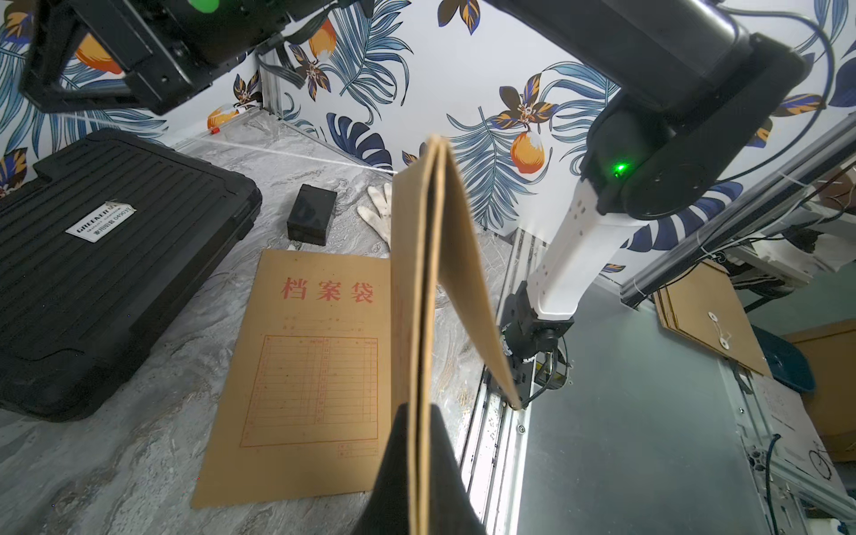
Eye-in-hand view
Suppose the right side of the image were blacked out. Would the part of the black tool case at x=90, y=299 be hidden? no
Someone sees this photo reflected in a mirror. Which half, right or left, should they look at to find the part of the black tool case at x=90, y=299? right
